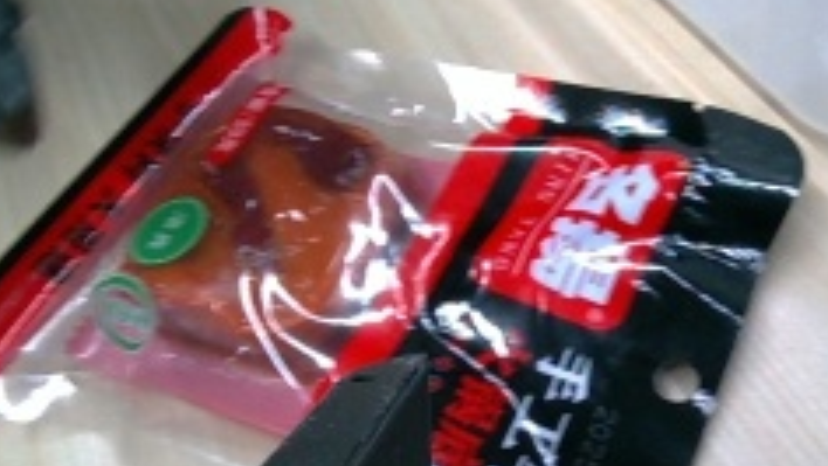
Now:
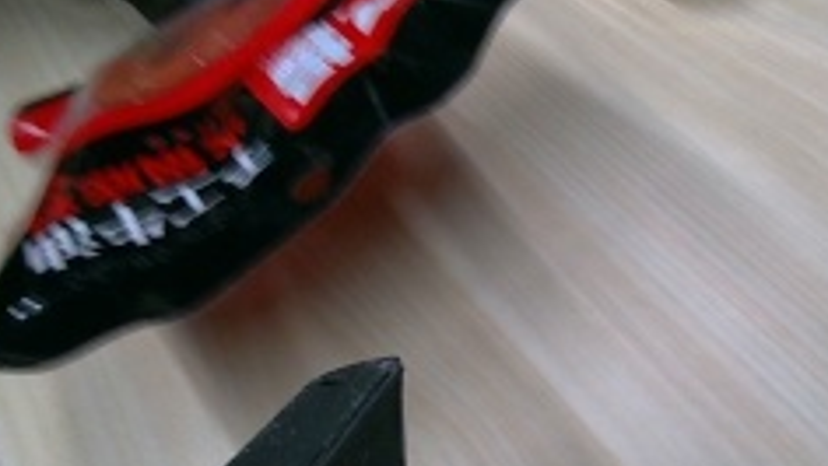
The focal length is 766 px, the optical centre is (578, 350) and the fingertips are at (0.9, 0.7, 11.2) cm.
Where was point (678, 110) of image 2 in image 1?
[811, 293]
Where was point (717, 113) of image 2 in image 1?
out of view
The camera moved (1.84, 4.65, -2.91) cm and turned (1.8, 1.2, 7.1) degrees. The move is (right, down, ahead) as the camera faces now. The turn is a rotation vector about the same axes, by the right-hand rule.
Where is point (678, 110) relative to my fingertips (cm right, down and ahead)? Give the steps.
In image 1: (811, 293)
Lens distortion: small
With the camera's turn undone = (811, 293) rotated by (-1.8, -1.2, -7.1) degrees = (786, 290)
Shift in y = 290 - 110 = 180 px
Pixels from centre = 290 - 350 = -60 px
Depth = (focal length * move down - pixels from centre * move ahead) / shift = (766 * 4.65 - (-60) * (-2.91)) / 180 = (3561.9 - 174.6) / 180 = 3387.3 / 180 = 18.8 cm
Right of the camera = (x - centre x) * depth / focal length = (678 - 578) * 18.8 / 766 = 2.5 cm
Down from the camera = (y - centre y) * depth / focal length = (110 - 350) * 18.8 / 766 = -5.9 cm
Offset = (right, down, depth) - fingertips = (2.5, -5.9, 18.8) - (0.9, 0.7, 11.2) = (1.6, -6.6, 7.6) cm
Between the fingers? no
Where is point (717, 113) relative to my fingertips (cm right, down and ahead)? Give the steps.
In image 1: out of view, so can't triangulate
Depth by eye ~ 18.5 cm
Right of the camera = (x - centre x) * depth / focal length = (717 - 578) * 18.5 / 766 = 3.4 cm
Down from the camera = (y - centre y) * depth / focal length = (113 - 350) * 18.5 / 766 = -5.7 cm
Offset = (right, down, depth) - fingertips = (3.4, -5.7, 18.5) - (0.9, 0.7, 11.2) = (2.5, -6.4, 7.3) cm
Between the fingers? no
